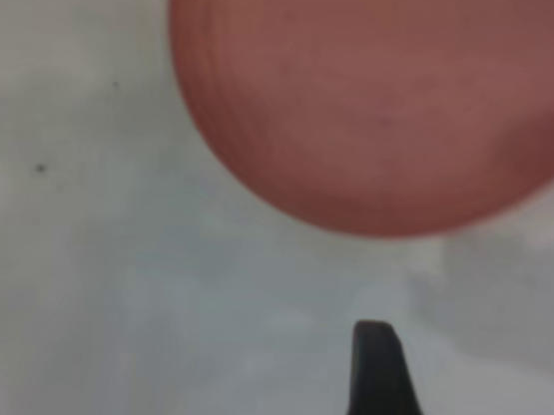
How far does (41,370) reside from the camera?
1.136 feet

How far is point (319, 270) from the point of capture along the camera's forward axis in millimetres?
295

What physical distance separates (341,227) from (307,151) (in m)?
0.04

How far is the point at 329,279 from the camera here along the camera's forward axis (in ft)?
0.96

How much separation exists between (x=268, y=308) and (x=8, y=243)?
16.2cm

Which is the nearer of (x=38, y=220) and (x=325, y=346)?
(x=325, y=346)

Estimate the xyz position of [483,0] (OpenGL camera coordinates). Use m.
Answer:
(0.089, 0.090, -0.269)

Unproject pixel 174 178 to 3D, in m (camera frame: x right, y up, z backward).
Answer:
(-0.054, 0.016, -0.318)

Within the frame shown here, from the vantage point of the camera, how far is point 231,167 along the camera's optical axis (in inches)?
11.90

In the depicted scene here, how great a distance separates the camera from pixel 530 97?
26.1 centimetres

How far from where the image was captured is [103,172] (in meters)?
0.33

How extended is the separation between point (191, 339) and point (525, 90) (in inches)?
7.82

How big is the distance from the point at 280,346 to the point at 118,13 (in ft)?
0.64

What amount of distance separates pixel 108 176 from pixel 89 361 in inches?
4.10

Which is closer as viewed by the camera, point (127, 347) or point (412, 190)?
point (412, 190)

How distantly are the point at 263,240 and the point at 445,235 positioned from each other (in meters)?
0.09

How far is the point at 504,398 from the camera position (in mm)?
270

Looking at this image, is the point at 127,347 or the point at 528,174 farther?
the point at 127,347

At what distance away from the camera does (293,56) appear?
0.29 metres

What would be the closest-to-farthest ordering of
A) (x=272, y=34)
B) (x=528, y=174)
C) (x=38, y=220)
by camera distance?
(x=528, y=174)
(x=272, y=34)
(x=38, y=220)

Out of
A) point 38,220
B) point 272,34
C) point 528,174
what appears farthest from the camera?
point 38,220

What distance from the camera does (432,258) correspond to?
27.9cm

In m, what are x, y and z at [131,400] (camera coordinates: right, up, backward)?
(-0.079, -0.105, -0.328)
